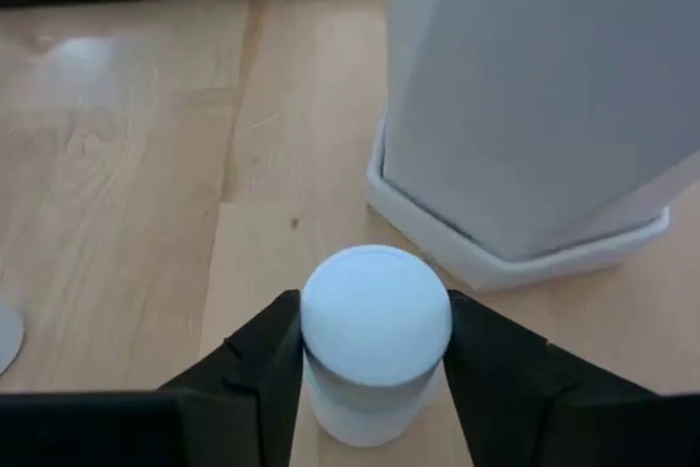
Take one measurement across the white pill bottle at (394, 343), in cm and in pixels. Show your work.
Physical span ≈ 3.2 cm
Opposite edges: (306, 350), (449, 340)
Span in pixels = sqrt((449 - 306)^2 + (350 - 340)^2) = 143 px
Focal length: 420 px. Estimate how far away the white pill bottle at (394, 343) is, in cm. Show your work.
Distance = focal length * physical span / span in pixels = 420 * 3.2 / 143 = 9.4 cm
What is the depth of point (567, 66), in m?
0.086
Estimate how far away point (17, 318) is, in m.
0.170
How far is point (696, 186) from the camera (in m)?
0.194
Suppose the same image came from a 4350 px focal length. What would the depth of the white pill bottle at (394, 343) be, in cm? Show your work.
Distance = focal length * physical span / span in pixels = 4350 * 3.2 / 143 = 97.3 cm
